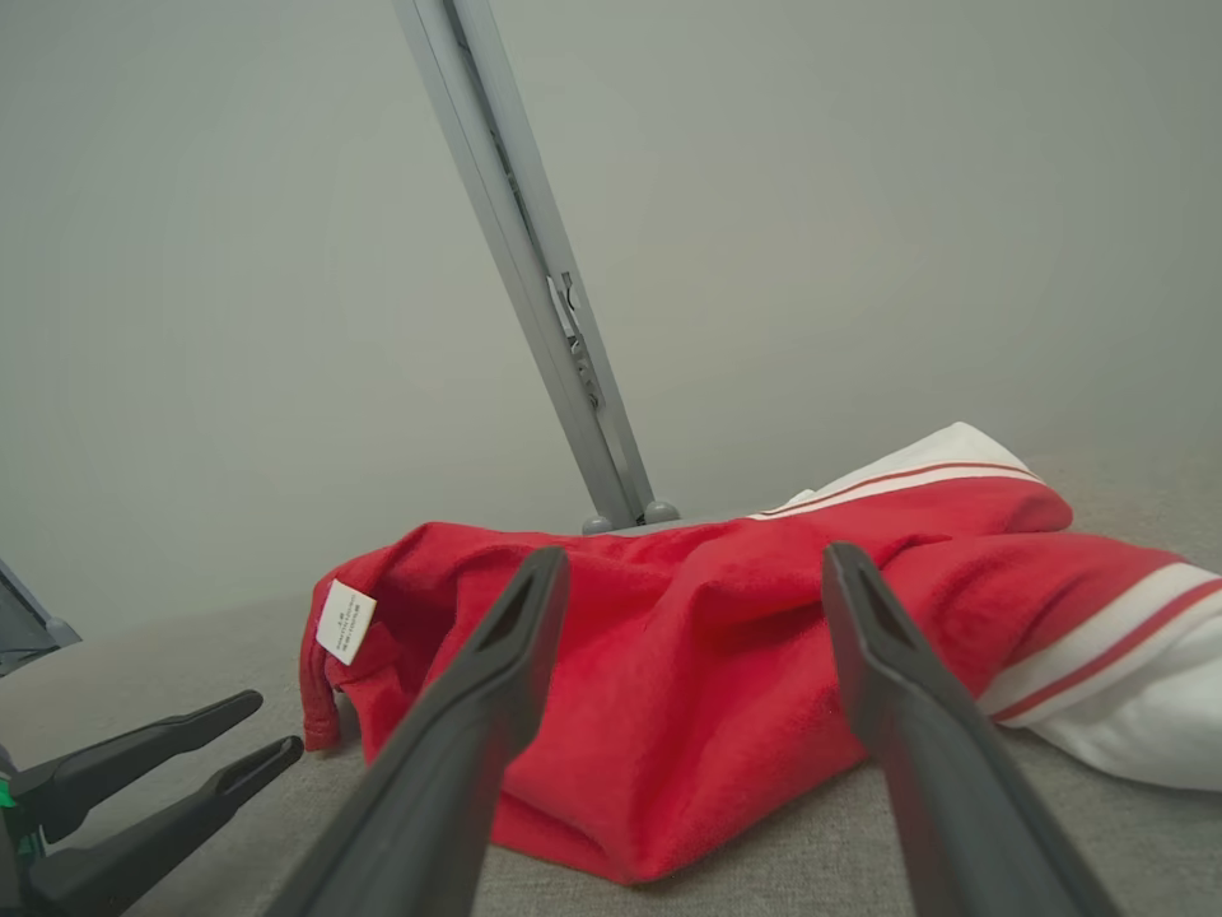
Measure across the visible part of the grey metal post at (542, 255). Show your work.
Real size ≈ 7.5 cm
Endpoints: (500, 272), (571, 245)
Apparent size = √((571 - 500)² + (272 - 245)²) = 76 px
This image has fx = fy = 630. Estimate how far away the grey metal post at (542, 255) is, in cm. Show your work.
Distance from the camera = focal length · real size / apparent size = 630 · 7.5 / 76 = 62.2 cm
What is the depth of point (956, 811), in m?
0.063
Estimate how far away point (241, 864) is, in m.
0.226
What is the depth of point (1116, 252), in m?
0.522
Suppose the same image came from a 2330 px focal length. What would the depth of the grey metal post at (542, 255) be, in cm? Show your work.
Distance from the camera = focal length · real size / apparent size = 2330 · 7.5 / 76 = 229.9 cm
